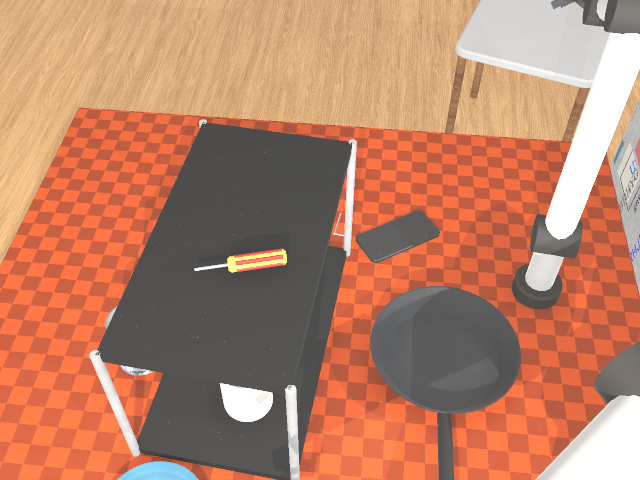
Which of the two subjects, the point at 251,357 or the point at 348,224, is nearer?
the point at 251,357

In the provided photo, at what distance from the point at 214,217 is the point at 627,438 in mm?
607

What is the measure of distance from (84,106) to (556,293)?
210.2 cm

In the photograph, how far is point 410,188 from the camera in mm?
1463

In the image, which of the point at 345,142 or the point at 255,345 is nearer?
the point at 255,345

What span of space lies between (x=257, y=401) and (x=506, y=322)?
43.0cm

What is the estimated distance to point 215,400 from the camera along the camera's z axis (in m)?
1.135

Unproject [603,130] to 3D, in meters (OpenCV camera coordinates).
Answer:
(0.383, -0.148, 0.985)

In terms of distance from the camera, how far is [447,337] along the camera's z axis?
1.226 m

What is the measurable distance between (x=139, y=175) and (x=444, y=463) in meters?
0.839

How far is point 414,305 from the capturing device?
4.093 ft

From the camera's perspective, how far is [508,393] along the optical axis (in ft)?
3.812

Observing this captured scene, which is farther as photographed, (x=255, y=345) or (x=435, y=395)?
(x=435, y=395)

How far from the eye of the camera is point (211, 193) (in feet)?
3.504

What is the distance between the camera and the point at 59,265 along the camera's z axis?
1328 millimetres

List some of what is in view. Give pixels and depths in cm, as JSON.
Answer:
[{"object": "phone", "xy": [397, 236], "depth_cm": 136.8}, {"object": "pan", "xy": [445, 356], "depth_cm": 120.2}]

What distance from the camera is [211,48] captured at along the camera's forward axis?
3.036 meters

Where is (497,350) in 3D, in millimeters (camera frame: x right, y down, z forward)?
(294, 183, 1206)
